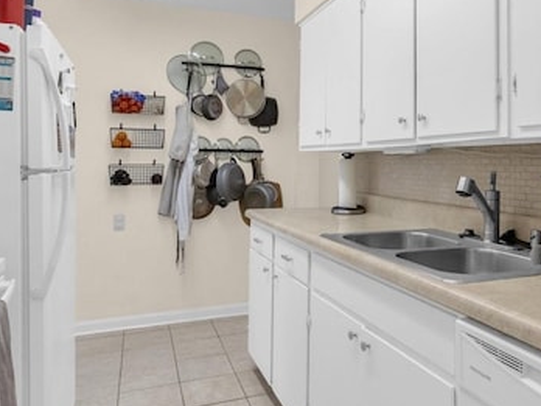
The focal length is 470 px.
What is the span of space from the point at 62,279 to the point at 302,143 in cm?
159

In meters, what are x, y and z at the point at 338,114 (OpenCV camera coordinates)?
(0.38, -0.49, 2.53)

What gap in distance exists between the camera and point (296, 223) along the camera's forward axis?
2.40 metres

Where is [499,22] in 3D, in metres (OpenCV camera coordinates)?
(0.72, -0.57, 1.35)

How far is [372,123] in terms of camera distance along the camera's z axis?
2.18 m

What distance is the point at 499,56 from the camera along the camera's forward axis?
136 cm

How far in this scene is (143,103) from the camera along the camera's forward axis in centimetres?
370

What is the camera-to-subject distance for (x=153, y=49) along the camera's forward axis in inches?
148

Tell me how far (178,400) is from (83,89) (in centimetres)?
231

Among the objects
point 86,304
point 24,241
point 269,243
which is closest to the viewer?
point 24,241

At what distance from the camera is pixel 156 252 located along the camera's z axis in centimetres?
393

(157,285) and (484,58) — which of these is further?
(157,285)

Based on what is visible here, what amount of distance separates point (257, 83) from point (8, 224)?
2623 mm

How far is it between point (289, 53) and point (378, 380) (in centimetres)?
321

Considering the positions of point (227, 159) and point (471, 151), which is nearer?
point (471, 151)

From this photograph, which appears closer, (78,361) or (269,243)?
(269,243)

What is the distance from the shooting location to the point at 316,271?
1947 mm

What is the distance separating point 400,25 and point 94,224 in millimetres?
2807

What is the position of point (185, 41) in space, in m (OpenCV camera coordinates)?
(-0.68, -1.33, 3.82)

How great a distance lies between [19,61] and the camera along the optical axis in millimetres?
1675

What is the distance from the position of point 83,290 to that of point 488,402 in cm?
339

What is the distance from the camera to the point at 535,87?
1237mm

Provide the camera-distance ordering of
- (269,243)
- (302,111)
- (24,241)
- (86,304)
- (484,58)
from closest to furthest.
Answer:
1. (484,58)
2. (24,241)
3. (269,243)
4. (302,111)
5. (86,304)
